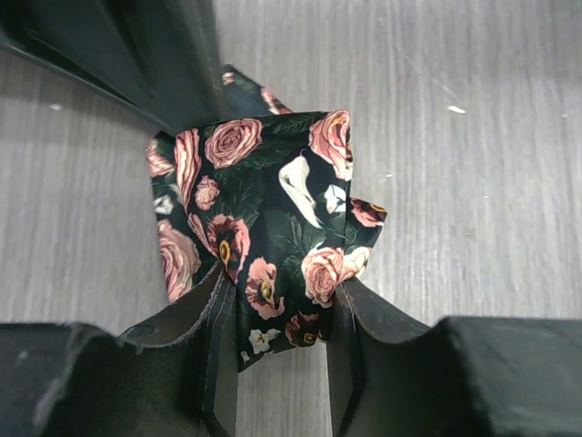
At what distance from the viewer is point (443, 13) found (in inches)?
7.70

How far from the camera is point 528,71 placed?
0.198m

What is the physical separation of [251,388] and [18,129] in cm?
15.2

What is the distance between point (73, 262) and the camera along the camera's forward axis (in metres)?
0.150

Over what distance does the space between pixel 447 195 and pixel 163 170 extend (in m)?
0.137

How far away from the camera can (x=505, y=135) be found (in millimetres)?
190

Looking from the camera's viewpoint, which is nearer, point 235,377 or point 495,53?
point 235,377

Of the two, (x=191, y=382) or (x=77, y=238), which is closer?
(x=191, y=382)

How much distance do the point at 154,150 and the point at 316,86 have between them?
3.33 inches

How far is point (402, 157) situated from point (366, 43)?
2.50 inches

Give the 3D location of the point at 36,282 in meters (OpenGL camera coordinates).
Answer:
(-0.106, -0.026, -0.147)

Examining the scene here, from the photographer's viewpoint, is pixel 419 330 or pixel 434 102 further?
pixel 434 102

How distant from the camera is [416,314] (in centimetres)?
16.8

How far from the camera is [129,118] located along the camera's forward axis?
0.534 feet

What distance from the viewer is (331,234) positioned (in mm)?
106

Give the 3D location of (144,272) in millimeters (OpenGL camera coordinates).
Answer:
(-64, -22, -153)

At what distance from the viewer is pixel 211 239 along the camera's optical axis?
0.117 metres
